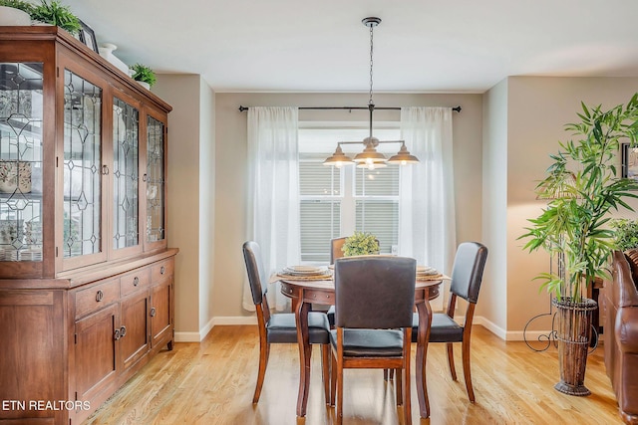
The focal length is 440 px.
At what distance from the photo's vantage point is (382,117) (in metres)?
4.92

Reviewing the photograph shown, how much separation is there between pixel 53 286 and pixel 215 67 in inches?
101

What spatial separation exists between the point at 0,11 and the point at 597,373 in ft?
15.4

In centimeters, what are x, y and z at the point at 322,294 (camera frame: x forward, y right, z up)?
(268, 2, -50)

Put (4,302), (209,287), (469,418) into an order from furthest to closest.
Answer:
(209,287), (469,418), (4,302)

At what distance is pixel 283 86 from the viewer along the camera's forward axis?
4699 mm

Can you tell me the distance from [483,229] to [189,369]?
133 inches

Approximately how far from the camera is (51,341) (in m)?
2.31

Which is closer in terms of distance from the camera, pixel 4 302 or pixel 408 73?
pixel 4 302

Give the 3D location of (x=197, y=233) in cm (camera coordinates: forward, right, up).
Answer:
(429, -119, -21)

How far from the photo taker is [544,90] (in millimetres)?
4375

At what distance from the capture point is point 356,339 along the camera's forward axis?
2.60m

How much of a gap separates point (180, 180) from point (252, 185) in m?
0.83

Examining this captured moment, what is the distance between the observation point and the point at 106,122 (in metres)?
2.88

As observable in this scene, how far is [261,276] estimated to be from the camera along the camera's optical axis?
311 cm

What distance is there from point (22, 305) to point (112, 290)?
58 cm

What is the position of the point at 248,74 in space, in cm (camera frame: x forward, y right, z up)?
(429, -69, 136)

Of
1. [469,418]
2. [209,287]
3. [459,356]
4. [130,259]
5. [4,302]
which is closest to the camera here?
[4,302]

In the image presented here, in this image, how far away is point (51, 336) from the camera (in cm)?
231

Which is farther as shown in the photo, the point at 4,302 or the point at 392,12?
the point at 392,12

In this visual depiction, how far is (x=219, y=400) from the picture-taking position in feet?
9.71

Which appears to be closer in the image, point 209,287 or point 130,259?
point 130,259

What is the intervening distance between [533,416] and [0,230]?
3267 mm
